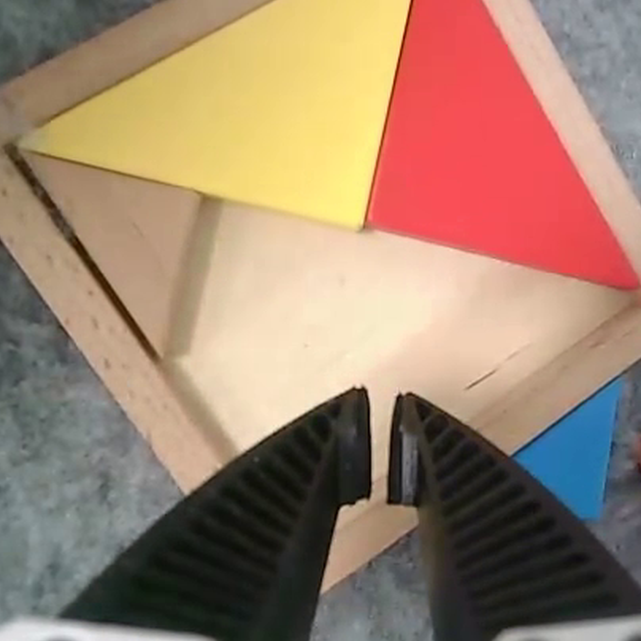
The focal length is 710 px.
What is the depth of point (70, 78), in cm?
14.3
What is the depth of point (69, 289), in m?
0.142
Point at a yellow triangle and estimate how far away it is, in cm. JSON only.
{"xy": [256, 99], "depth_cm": 14.9}
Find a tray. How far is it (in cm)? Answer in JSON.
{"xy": [75, 316], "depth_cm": 14.3}
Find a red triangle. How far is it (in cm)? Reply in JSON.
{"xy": [478, 162], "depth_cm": 16.2}
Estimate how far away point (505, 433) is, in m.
0.165
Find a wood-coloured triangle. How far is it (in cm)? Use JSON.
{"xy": [129, 235], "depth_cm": 14.8}
